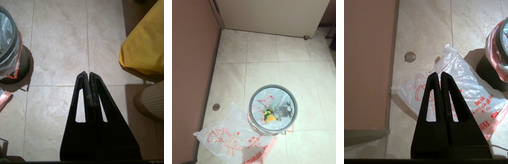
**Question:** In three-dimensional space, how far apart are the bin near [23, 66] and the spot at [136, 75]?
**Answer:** 55.7 centimeters.

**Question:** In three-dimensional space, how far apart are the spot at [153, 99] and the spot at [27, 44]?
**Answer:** 64.8 centimeters.

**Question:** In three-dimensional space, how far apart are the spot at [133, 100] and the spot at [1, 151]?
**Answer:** 65.1 centimeters.

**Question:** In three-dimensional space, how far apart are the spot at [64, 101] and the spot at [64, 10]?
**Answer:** 51.2 centimeters.

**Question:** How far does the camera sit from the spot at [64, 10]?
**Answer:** 82.6 centimeters.

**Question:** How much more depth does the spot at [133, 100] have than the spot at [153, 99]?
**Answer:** 16.8 centimeters.

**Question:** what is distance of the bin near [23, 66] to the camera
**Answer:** 64.3 centimeters.

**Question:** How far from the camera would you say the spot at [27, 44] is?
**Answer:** 76.3 centimeters.

